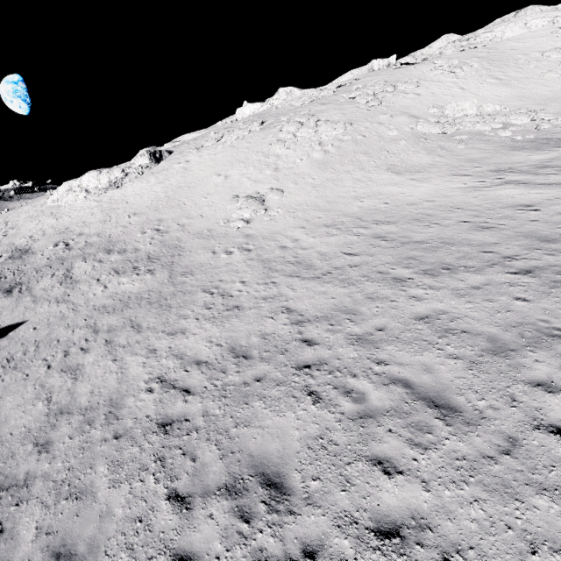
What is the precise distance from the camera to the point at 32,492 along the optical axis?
6.89m

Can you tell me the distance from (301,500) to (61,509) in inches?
217

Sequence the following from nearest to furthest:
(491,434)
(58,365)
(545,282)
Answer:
(491,434), (545,282), (58,365)

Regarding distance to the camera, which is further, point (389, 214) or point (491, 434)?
point (389, 214)

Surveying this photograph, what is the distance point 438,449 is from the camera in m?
5.74

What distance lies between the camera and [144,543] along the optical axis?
5477mm

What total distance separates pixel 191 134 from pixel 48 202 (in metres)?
21.3

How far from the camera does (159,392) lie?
349 inches

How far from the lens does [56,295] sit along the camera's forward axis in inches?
621

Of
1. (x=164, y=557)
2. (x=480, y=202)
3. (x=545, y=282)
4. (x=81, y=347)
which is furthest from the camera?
(x=480, y=202)

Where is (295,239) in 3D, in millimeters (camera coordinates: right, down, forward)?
(883, -2345, 16141)

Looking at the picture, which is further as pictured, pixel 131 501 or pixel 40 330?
pixel 40 330

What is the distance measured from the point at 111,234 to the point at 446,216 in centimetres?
2312

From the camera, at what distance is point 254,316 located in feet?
36.5

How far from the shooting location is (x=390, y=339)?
28.0 feet

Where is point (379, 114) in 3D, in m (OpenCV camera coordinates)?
(9.65, -16.25, 27.44)

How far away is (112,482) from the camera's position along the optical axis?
666 centimetres

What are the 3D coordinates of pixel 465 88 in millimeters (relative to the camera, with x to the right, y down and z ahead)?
(19560, -20396, 29734)

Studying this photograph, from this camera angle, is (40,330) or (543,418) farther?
(40,330)

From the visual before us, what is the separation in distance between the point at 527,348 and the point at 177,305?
12587 mm

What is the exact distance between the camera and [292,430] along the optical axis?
22.2ft

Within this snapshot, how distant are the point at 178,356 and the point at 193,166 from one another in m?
25.5

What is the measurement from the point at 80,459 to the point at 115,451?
3.16 feet
